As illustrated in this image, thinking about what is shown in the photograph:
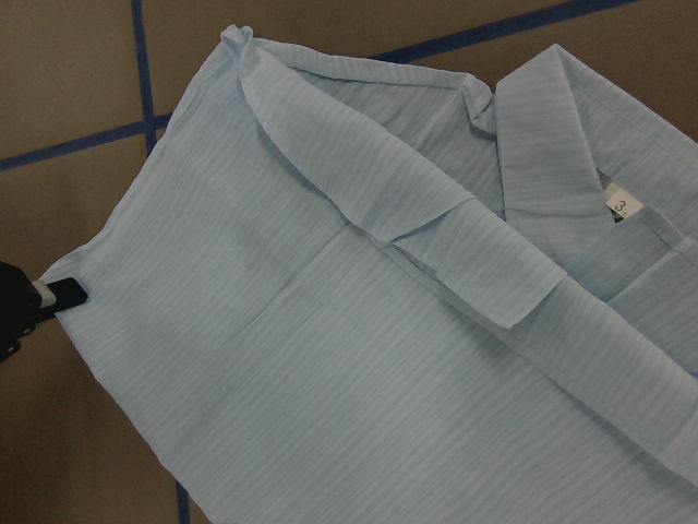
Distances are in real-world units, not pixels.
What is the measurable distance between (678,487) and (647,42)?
0.787ft

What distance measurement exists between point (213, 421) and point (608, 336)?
260 millimetres

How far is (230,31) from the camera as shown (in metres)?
0.35

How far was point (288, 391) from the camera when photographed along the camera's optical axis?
1.109 ft

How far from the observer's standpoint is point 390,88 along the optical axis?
0.32m

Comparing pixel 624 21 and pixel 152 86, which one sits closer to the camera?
pixel 624 21

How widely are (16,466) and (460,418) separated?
374 millimetres

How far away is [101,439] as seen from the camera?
15.39 inches

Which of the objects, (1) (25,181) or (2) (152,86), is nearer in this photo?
(2) (152,86)

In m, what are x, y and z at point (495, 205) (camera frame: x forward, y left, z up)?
(0.302, -0.087, 0.033)

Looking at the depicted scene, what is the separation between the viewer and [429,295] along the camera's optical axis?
312 mm

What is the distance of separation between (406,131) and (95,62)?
0.856ft

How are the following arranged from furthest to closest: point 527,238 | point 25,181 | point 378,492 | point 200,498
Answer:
point 25,181 → point 200,498 → point 378,492 → point 527,238

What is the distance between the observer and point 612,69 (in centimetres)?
27.9

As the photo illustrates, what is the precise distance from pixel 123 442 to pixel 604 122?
39.4 centimetres

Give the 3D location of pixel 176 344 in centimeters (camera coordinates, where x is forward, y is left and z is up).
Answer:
(36.7, 12.7, -6.1)

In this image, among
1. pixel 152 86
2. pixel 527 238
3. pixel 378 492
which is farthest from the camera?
pixel 152 86

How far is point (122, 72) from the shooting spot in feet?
1.28

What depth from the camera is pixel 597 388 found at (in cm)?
27.3

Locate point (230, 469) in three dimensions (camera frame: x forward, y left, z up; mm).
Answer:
(348, 83, -144)

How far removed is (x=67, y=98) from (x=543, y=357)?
40.5 centimetres

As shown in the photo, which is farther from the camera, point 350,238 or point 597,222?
point 350,238

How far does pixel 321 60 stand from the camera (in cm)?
33.4
